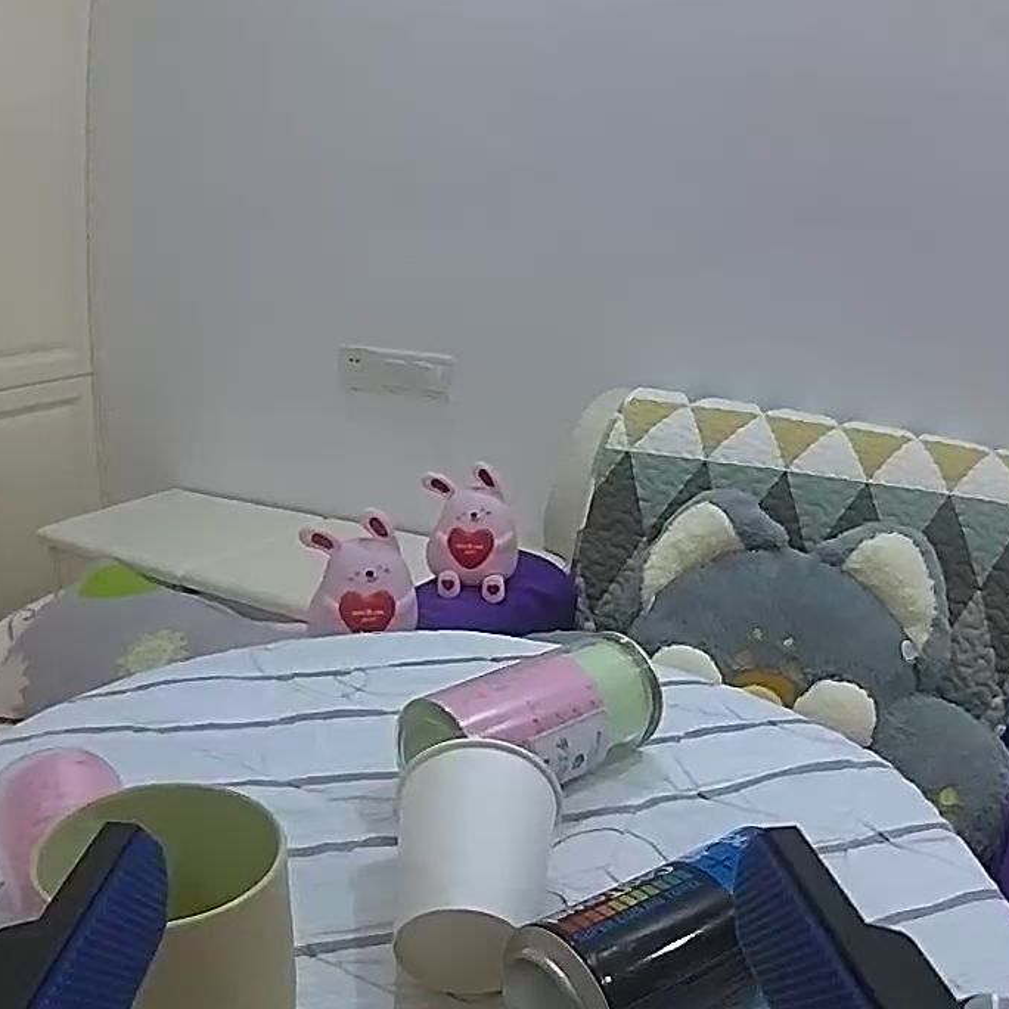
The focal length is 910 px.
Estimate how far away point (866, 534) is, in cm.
97.6
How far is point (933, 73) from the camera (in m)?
0.932
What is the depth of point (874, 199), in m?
1.042
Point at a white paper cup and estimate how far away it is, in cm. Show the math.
Position in the image: (475, 801)
Endpoints: (399, 866), (546, 869)
Span in pixels = √((546 − 399)² + (869 − 866)²) = 147 px
Physical span ≈ 5.6 cm
Depth = focal length × physical span / span in pixels = 910 × 5.6 / 147 = 34.7 cm
